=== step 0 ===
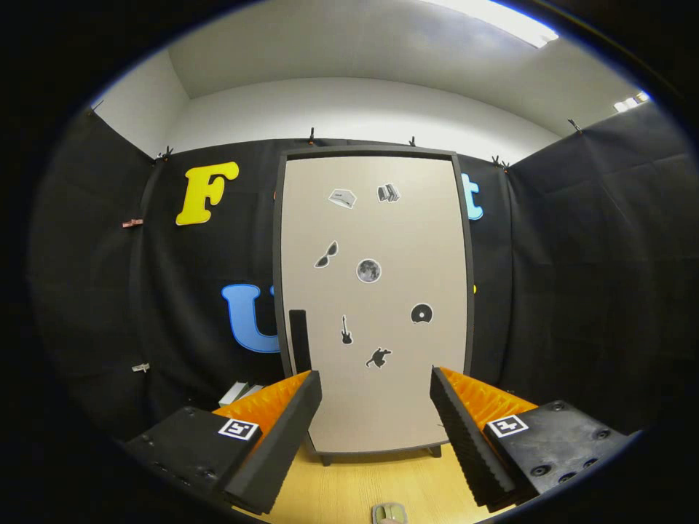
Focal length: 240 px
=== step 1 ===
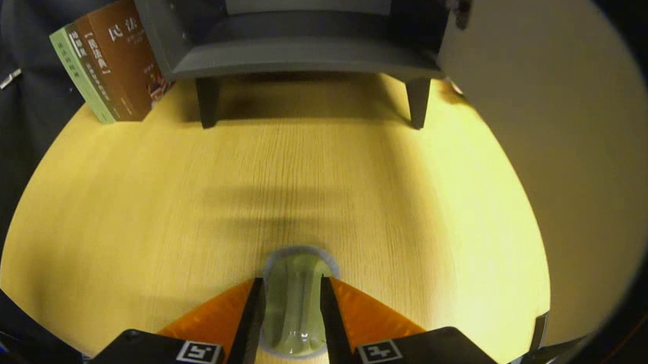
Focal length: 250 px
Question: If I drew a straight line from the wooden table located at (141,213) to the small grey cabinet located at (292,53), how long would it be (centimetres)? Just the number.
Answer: 27.7

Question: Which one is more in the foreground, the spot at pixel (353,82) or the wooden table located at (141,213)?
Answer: wooden table located at (141,213)

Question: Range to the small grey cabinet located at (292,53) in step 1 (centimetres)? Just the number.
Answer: 24.6

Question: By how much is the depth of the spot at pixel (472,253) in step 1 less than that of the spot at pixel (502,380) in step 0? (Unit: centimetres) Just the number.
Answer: 74.3

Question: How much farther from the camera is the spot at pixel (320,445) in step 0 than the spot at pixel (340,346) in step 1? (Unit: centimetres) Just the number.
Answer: 29.7

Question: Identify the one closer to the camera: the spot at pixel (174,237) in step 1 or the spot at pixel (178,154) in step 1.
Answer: spot at pixel (174,237) in step 1

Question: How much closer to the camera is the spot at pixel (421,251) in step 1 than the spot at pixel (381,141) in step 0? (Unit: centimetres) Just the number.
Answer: 78.9

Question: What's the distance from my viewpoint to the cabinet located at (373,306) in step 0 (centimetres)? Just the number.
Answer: 40.4

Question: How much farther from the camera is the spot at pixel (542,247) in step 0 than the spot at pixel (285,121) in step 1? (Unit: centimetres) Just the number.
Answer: 50.8

